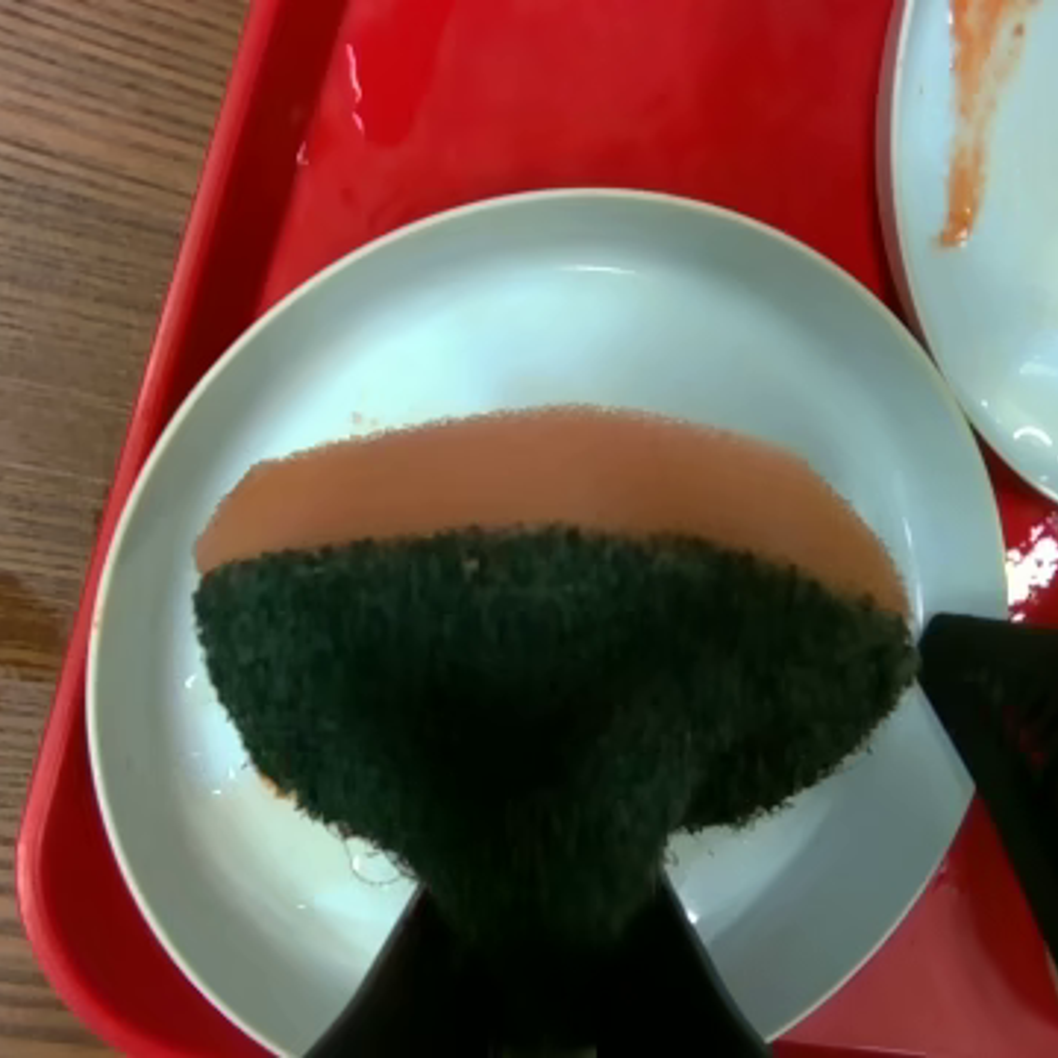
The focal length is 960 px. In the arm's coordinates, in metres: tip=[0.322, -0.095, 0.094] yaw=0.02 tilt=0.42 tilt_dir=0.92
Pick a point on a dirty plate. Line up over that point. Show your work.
Dirty plate: pixel (624, 298)
Going straight down, the gripper lands at: (542, 870)
Offset right in the image: about 0.042 m
Offset up in the image: about 0.067 m
Image right, in the arm's axes = (cos(yaw), sin(yaw)) = (cos(0.02), sin(0.02)) = (1.000, 0.020)
Image up, in the arm's axes = (-sin(yaw), cos(yaw)) = (-0.020, 1.000)
Move = offset right * image right + offset up * image up = 0.042 * (1.000, 0.020) + 0.067 * (-0.020, 1.000) = (0.041, 0.068) m
Target = tip + move = (0.322, -0.095) + (0.041, 0.068) = (0.363, -0.027) m
Length of the move = sqrt(0.041^2 + 0.068^2) = 0.079 m
Lined up before moving (within 0.02 m)? 0.079 >= 0.02, so no
